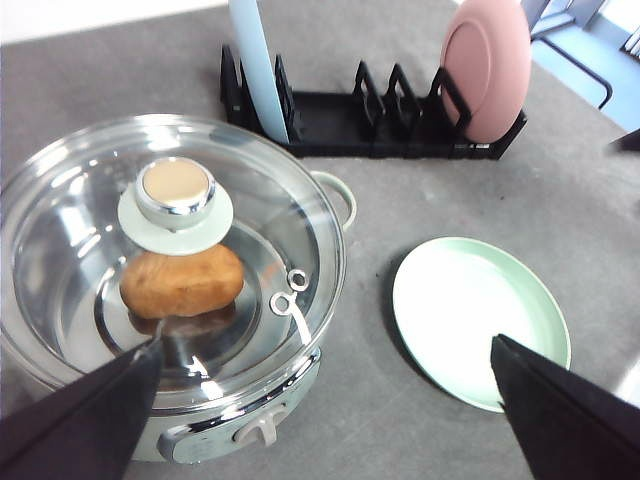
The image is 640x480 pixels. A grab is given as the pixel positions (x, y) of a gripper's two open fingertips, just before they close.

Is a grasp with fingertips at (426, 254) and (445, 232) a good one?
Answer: No

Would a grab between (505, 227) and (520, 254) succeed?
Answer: No

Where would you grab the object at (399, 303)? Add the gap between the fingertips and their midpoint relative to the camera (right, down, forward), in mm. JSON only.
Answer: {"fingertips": [[445, 235], [460, 263]], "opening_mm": 44, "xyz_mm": [149, 12, 564]}

